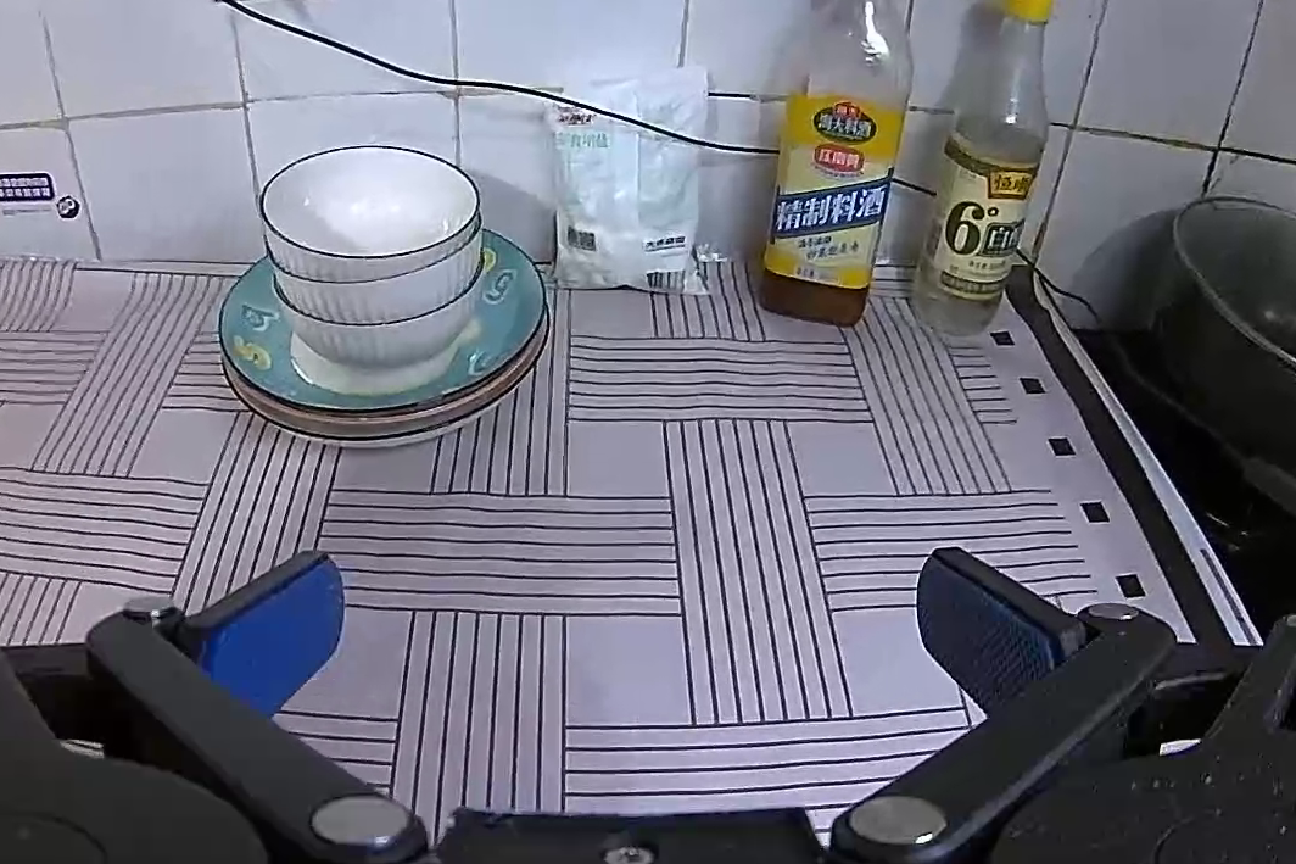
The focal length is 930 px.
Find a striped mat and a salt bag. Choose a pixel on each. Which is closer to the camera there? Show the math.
Striped mat: at (641, 486), depth ≈ 48.4 cm
Salt bag: at (629, 182), depth ≈ 56.2 cm
Depths: 48.4 < 56.2
Closer to the camera: striped mat
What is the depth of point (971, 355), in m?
0.580
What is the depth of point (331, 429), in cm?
48.6
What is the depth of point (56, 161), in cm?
58.2
